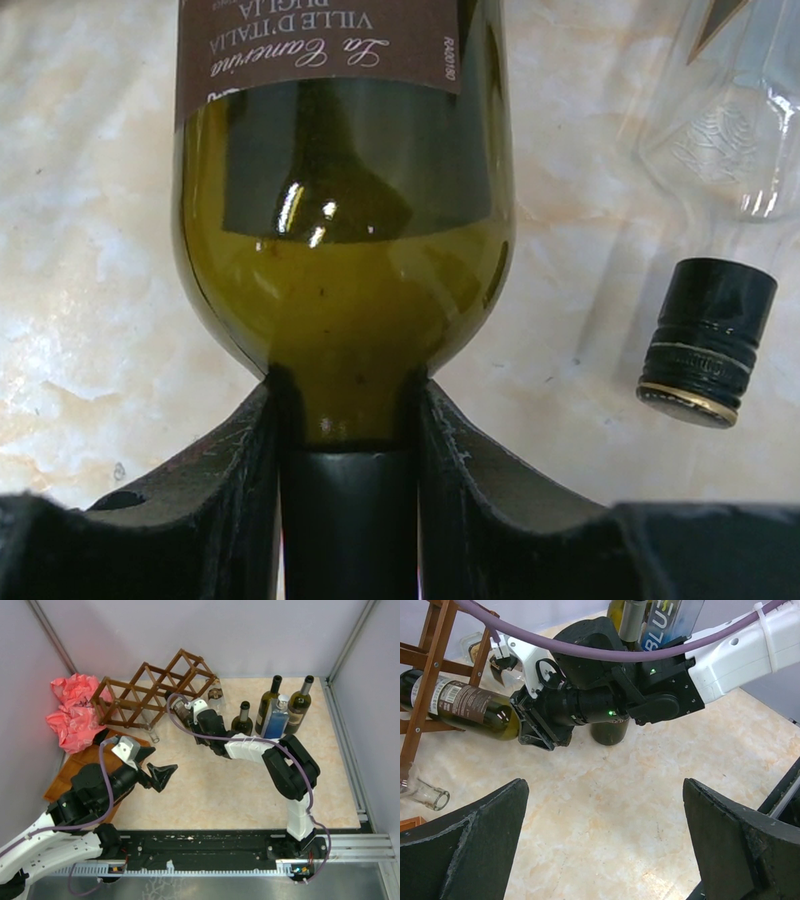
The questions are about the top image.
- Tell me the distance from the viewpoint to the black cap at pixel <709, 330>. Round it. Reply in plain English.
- The range from the camera to the black cap at pixel <709, 330> is 18 centimetres.
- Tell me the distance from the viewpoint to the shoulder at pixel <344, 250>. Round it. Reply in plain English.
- The range from the camera to the shoulder at pixel <344, 250> is 10 centimetres.
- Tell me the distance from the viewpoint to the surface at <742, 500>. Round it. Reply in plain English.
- The range from the camera to the surface at <742, 500> is 22 centimetres.
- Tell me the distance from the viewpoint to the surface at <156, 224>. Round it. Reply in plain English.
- The range from the camera to the surface at <156, 224> is 21 centimetres.
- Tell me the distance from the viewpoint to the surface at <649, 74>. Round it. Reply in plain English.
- The range from the camera to the surface at <649, 74> is 24 centimetres.
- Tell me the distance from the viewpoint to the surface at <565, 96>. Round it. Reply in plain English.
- The range from the camera to the surface at <565, 96> is 23 centimetres.
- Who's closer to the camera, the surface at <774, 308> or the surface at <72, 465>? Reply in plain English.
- Of the surface at <72, 465> and the surface at <774, 308>, the one nearer the lens is the surface at <72, 465>.
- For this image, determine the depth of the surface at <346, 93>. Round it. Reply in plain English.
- The camera is separated from the surface at <346, 93> by 10 centimetres.
